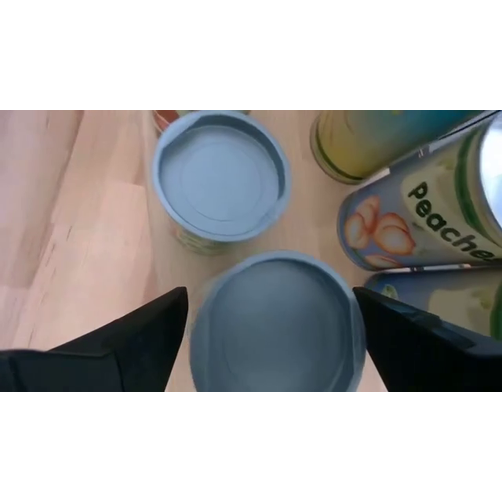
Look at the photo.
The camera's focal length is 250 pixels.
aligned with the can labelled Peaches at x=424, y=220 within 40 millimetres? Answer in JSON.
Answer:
{"estimate": false}
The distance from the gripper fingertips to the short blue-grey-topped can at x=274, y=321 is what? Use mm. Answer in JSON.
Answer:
{"estimate_mm": 13}
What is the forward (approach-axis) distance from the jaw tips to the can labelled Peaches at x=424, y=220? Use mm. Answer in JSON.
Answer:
{"estimate_mm": 30}
